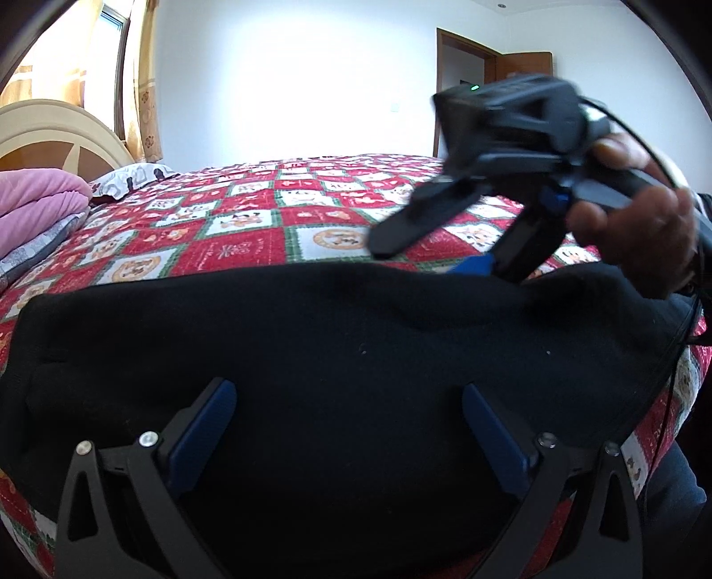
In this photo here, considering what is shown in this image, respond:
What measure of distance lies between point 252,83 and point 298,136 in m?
0.64

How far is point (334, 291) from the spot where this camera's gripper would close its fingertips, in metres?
0.04

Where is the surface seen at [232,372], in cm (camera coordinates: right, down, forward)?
(-4.8, 2.8, 10.3)

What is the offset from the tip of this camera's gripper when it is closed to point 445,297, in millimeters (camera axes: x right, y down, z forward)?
(50, -38, 1)

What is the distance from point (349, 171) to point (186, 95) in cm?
196.9

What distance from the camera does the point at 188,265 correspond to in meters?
0.19

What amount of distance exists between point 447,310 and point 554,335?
0.240 feet

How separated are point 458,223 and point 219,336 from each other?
306mm

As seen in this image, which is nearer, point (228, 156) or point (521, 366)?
point (521, 366)

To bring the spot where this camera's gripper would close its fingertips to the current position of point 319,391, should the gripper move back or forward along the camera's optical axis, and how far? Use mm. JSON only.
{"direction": "back", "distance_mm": 30}

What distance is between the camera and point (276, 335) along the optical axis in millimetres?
116

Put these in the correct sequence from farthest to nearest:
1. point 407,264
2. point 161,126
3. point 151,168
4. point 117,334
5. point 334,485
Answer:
1. point 161,126
2. point 151,168
3. point 407,264
4. point 117,334
5. point 334,485

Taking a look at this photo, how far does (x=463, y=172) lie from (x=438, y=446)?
10.3 cm

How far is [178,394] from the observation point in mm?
92

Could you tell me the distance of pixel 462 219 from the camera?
0.33m

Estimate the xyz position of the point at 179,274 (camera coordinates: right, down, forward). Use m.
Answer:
(-0.130, -0.023, 0.180)

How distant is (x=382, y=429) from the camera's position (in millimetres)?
90

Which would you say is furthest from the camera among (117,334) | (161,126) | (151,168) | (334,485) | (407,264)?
(161,126)

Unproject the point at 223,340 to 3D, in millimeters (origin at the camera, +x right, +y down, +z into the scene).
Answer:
(-55, 16, 112)

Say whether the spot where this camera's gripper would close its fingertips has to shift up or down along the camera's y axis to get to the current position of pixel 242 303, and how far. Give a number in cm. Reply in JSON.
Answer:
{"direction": "up", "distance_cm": 3.5}

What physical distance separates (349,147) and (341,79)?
2.115ft

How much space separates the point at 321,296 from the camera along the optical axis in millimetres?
131

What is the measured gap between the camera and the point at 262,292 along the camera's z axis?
13.0cm

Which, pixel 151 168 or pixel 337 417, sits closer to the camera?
pixel 337 417

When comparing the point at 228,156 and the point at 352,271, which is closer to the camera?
the point at 352,271

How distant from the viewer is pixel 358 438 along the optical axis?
87mm

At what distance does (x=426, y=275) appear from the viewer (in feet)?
0.46
